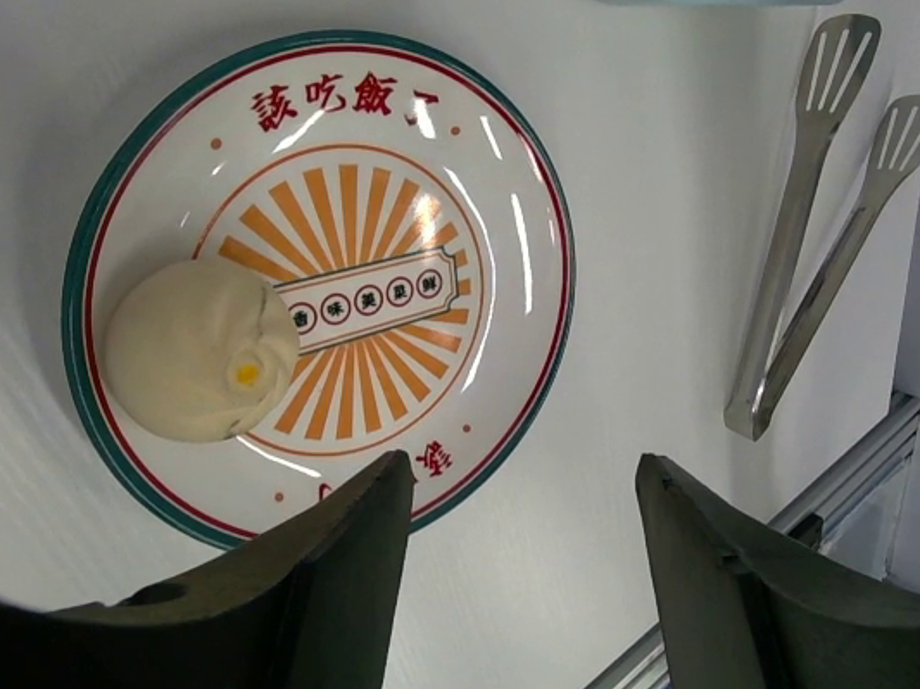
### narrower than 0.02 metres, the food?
No.

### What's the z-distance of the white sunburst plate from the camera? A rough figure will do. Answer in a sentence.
The white sunburst plate sits about 0.25 metres away.

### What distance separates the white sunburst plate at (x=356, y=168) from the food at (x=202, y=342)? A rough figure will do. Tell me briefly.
Close to 0.09 metres.

